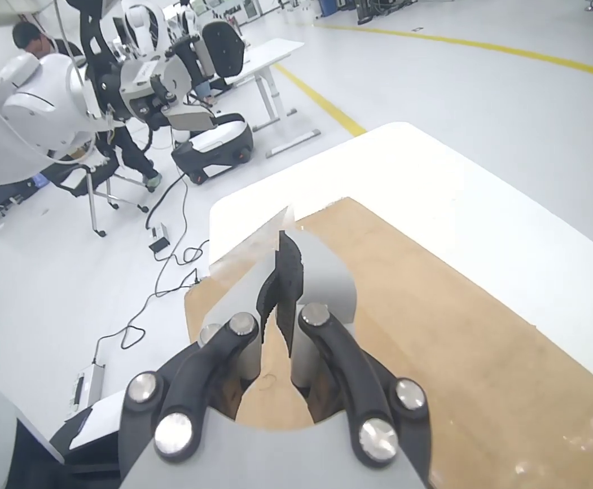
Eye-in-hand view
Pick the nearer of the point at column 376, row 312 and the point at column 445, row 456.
point at column 445, row 456
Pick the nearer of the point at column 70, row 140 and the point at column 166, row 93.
point at column 166, row 93
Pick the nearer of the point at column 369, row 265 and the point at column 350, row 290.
point at column 350, row 290
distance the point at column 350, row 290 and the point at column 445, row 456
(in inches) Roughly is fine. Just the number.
5
